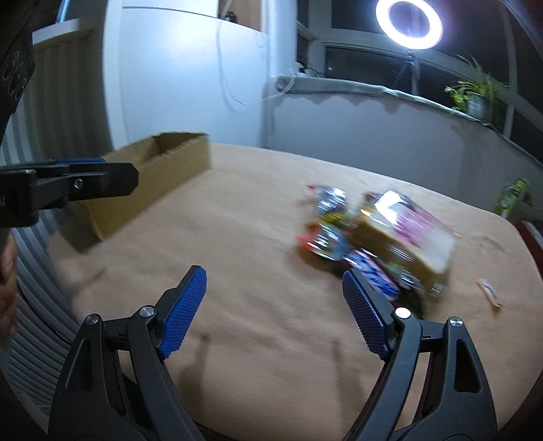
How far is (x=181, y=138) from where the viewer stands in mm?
384

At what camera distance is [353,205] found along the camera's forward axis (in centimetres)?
27.7

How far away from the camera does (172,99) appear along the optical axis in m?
0.41

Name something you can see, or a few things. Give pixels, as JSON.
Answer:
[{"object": "scrap", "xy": [489, 292]}]

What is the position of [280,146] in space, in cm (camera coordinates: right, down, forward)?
(3.7, -30.0, 88.8)

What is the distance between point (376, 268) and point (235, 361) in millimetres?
130

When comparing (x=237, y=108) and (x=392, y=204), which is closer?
(x=392, y=204)

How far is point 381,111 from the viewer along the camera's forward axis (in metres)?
0.62

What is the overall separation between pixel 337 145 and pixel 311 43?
99.9cm

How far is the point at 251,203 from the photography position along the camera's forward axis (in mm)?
275

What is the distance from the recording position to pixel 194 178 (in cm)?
33.9

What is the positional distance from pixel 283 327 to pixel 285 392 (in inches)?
1.99

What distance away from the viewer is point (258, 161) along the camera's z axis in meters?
0.40

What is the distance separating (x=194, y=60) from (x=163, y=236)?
1.589ft

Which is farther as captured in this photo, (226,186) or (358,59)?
(358,59)

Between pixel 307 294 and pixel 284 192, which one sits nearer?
pixel 307 294

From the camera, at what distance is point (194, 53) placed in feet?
1.31

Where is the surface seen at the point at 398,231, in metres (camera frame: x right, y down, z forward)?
(0.119, 0.016, 0.170)
